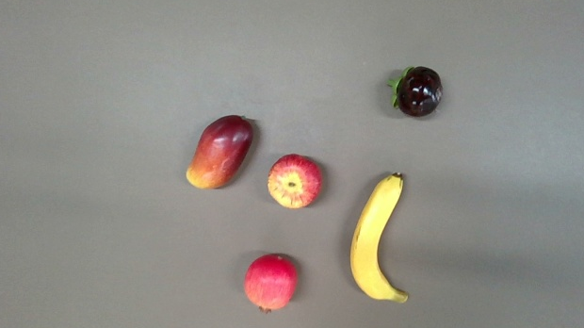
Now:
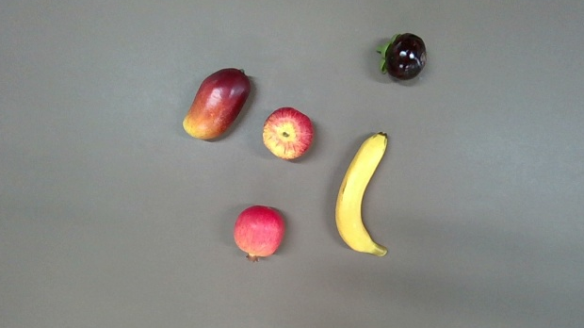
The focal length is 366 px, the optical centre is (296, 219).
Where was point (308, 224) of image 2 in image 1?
[322, 270]
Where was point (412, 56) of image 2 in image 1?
[426, 91]
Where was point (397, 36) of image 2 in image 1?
[409, 70]
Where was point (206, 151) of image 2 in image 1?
[212, 199]
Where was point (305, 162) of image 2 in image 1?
[316, 207]
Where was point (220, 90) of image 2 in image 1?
[221, 141]
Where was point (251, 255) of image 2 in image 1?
[264, 307]
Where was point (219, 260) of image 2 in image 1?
[232, 309]
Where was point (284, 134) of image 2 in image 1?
[290, 184]
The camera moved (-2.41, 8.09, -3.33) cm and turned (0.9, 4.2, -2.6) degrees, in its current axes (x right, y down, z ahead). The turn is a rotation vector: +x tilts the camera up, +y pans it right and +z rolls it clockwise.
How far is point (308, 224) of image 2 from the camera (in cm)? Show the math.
Match in image 1: (322, 270)
Lens distortion: small
Corrected for the turn = (322, 270) rotated by (-0.9, -4.2, 2.6) degrees = (293, 276)
Parallax in y = 276 - 224 = 52 px
Pixels from centre = 276 - 219 = 57 px
Depth = (focal length * move down - pixels from centre * move ahead) / parallax = (366 * 8.09 - 57 * (-3.33)) / 52 = (2960.94 - (-189.81)) / 52 = 3150.75 / 52 = 60.6 cm
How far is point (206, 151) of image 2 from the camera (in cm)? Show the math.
Match in image 1: (212, 199)
Lens distortion: small
Corrected for the turn = (212, 199) rotated by (-0.9, -4.2, 2.6) degrees = (184, 200)
Parallax in y = 200 - 151 = 49 px
Pixels from centre = 200 - 219 = -19 px
Depth = (focal length * move down - pixels from centre * move ahead) / parallax = (366 * 8.09 - (-19) * (-3.33)) / 49 = (2960.94 - 63.27) / 49 = 2897.67 / 49 = 59.1 cm
